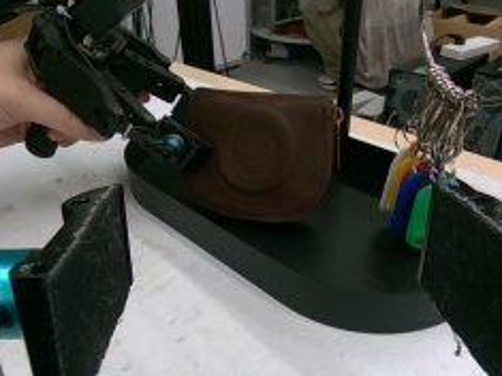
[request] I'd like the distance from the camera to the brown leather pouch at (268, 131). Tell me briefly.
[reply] Looks like 29.3 cm.
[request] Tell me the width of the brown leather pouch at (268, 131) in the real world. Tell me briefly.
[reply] Just about 7.9 cm.
